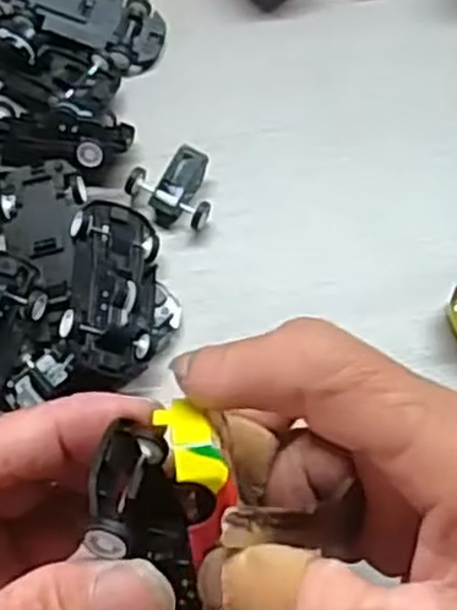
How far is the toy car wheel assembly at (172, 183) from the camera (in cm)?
30.9
